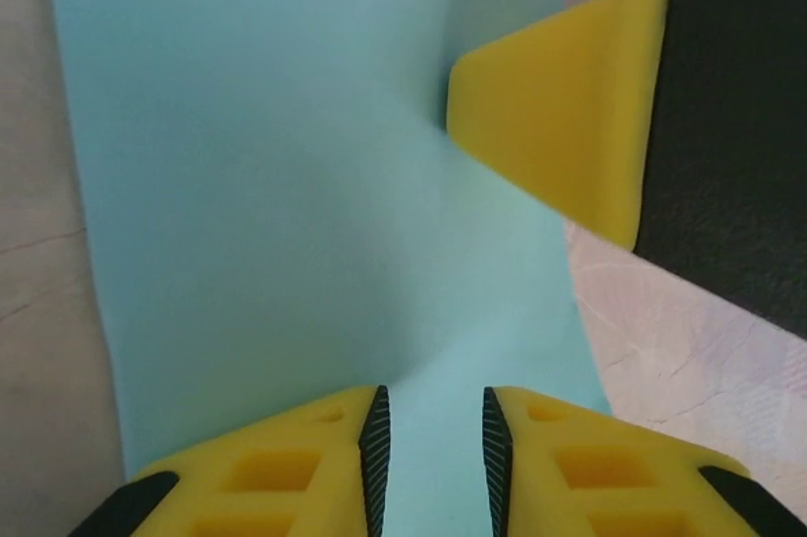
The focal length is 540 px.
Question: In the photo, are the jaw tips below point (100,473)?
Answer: No.

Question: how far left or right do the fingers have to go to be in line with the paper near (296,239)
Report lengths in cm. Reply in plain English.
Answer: 2.1 cm to the left, roughly.

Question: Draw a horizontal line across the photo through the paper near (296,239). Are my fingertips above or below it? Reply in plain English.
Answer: The fingertips appear below the paper near (296,239) in the photo.

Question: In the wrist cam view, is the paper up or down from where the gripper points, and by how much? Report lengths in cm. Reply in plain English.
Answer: Offset is 3.3 cm up.

